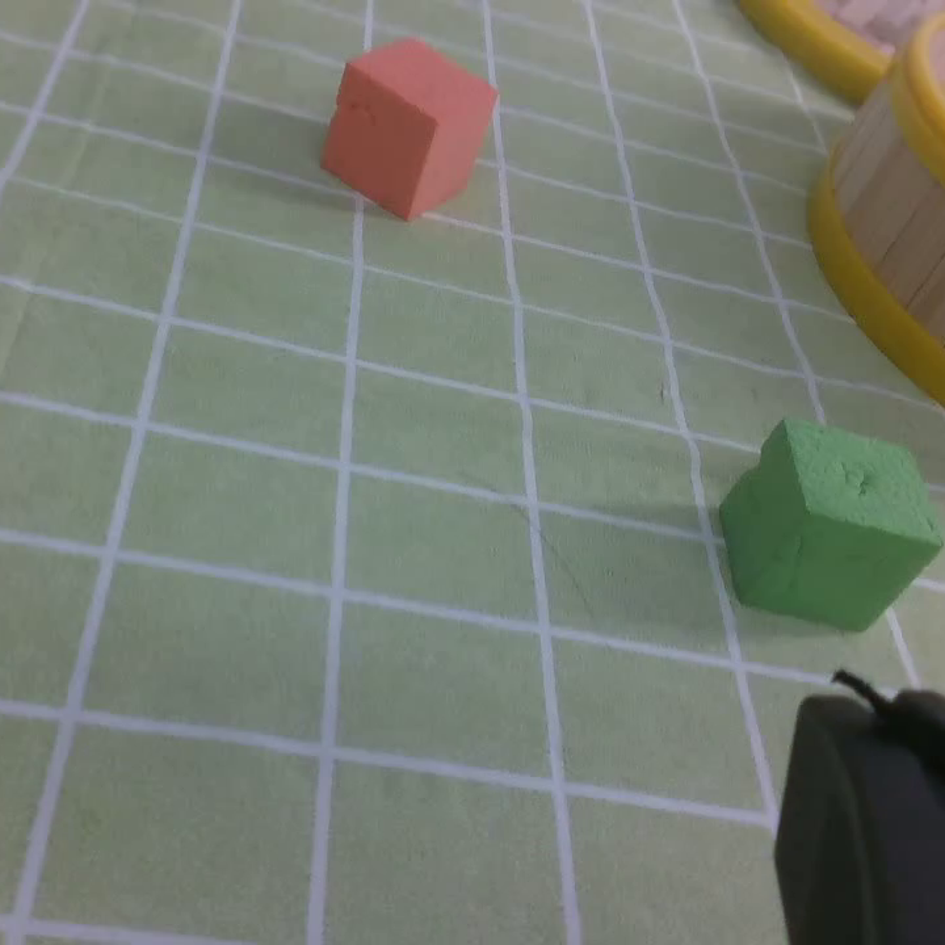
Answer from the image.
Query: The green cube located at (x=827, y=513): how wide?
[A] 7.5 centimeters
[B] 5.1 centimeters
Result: B
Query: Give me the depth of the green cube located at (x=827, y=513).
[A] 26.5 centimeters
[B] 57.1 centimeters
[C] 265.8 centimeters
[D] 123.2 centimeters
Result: A
